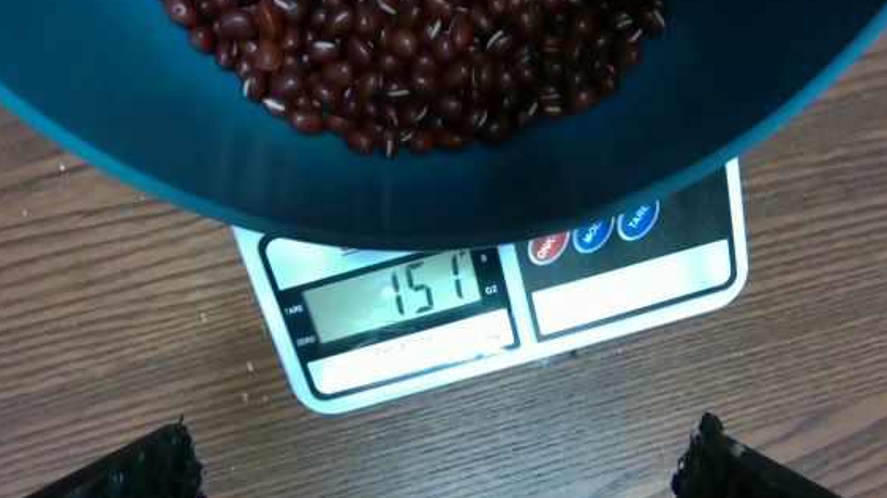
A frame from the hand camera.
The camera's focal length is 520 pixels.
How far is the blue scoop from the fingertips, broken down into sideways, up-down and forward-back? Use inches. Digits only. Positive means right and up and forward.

(-2.4, 2.7, 0.9)

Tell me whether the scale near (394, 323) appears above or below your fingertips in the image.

above

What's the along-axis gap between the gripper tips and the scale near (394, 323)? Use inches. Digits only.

2.7

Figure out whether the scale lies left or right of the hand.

left

